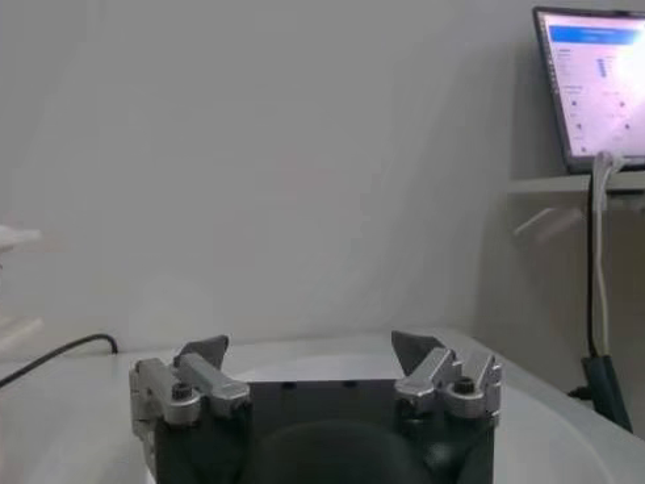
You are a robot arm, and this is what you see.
At which pixel can you see the laptop, and how far away, in cm?

column 624, row 83, 66 cm

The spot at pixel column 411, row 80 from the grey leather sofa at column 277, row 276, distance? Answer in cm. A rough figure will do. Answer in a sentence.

I can't answer that: there isn't a grey leather sofa in the photo.

